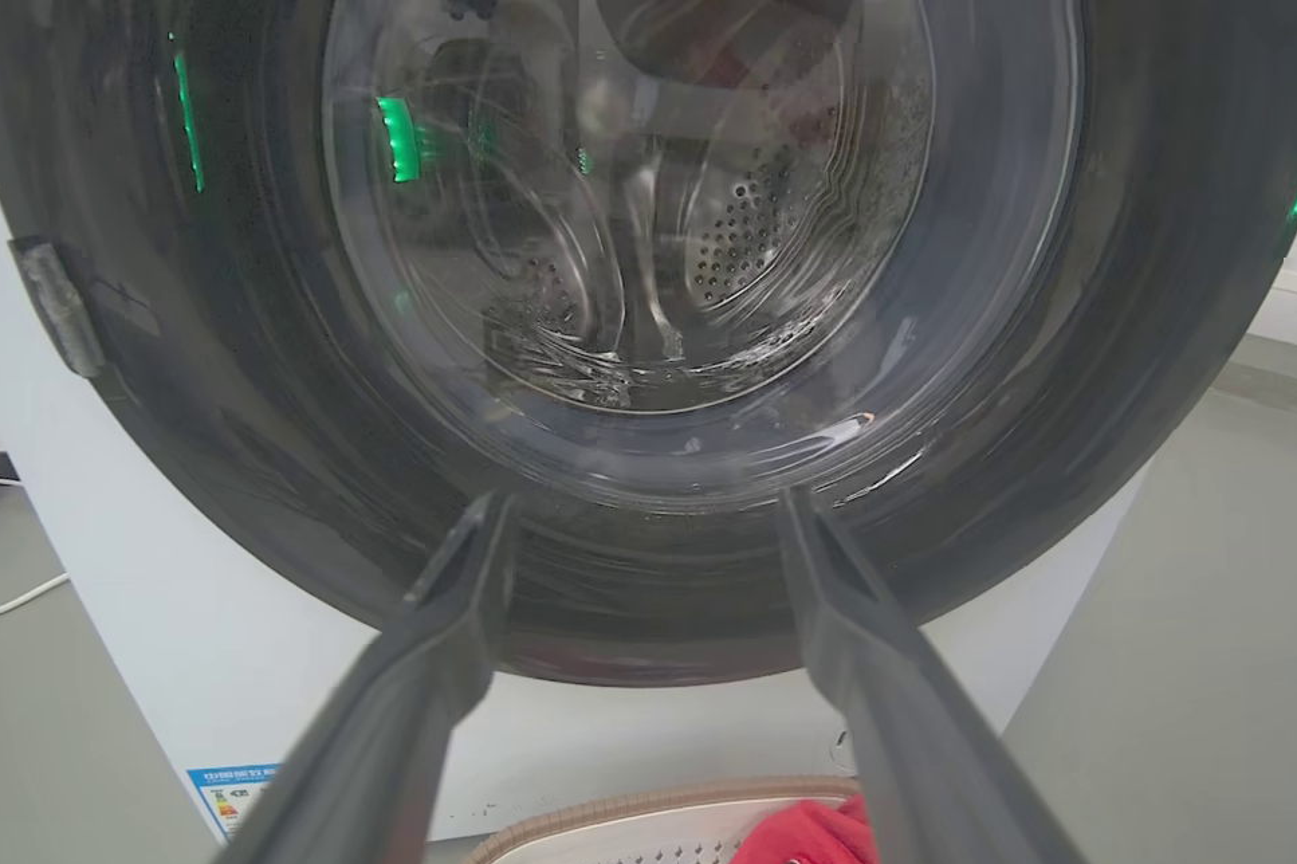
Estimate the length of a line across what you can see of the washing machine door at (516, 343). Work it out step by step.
True span ≈ 48.2 cm
Edges: (65, 343), (1237, 343)
Span in pixels = 1237 − 65 = 1172 px
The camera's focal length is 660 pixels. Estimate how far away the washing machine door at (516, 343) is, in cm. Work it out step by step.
Distance = focal length × true span / span in pixels = 660 × 48.2 / 1172 = 27.1 cm
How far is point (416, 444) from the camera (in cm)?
29.9
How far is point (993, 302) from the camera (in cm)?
32.0
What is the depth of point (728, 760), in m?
0.495
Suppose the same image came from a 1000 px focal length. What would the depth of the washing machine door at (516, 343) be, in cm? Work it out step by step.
Distance = focal length × true span / span in pixels = 1000 × 48.2 / 1172 = 41.1 cm
